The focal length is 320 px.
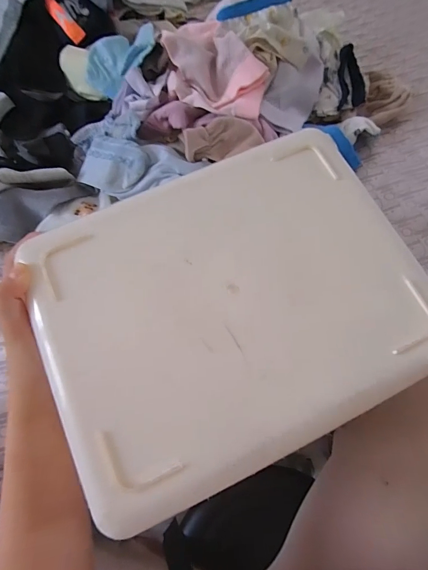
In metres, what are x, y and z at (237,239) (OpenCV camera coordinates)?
(0.020, -0.038, 0.271)

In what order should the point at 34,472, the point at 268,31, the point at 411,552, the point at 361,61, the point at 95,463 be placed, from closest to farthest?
the point at 95,463
the point at 34,472
the point at 411,552
the point at 268,31
the point at 361,61

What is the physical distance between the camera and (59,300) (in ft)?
0.82

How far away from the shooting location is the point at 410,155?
1.722 feet

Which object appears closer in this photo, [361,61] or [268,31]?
[268,31]

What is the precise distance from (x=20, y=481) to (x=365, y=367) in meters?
0.29

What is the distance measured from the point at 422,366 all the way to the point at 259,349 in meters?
0.12

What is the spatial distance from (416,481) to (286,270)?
32.1 cm

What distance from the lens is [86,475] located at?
21.8 cm

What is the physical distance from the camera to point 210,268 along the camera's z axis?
25.9 centimetres

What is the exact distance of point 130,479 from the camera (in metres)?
0.21

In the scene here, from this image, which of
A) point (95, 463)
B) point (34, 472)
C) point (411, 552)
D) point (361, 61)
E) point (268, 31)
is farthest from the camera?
point (361, 61)

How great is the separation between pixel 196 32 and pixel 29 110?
0.30 m

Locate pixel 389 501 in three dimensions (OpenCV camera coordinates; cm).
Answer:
(21.1, 26.1, 38.7)

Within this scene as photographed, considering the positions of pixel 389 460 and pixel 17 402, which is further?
pixel 389 460

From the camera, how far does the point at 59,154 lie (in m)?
0.50

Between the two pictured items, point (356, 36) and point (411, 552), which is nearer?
point (411, 552)

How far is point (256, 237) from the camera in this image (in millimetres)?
273

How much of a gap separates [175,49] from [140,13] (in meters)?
0.30

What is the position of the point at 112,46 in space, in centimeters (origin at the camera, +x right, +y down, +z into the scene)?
(-15.9, -37.3, 50.1)

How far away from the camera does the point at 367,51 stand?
0.64 m

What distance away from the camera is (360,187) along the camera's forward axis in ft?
0.94

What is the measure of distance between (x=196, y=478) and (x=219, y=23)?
0.61m
